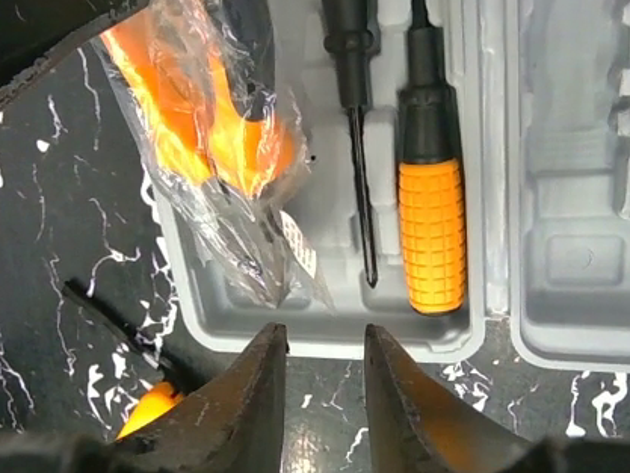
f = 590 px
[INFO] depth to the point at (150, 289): 27.4 centimeters
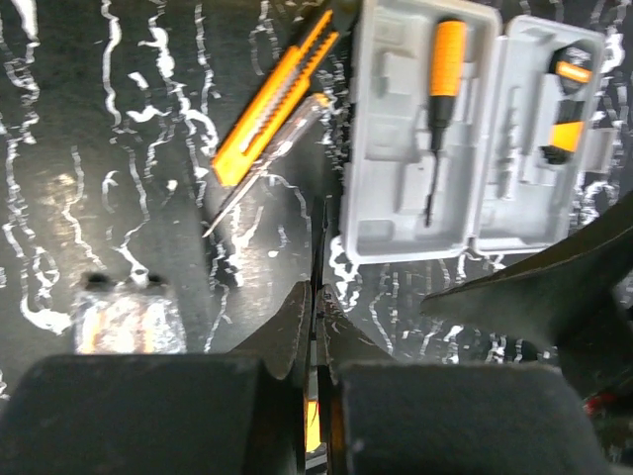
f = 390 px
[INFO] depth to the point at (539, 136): 35.3 centimeters
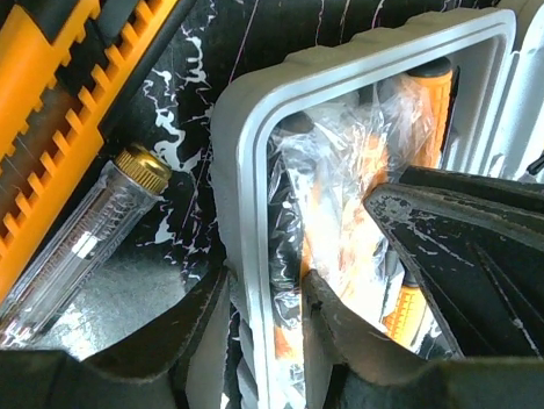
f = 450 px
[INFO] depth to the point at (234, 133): 10.7 centimeters
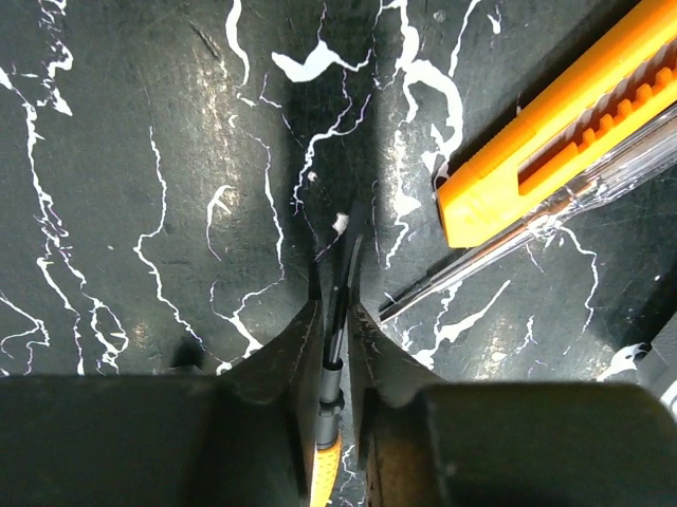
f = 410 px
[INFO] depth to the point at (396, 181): 12.5 centimeters
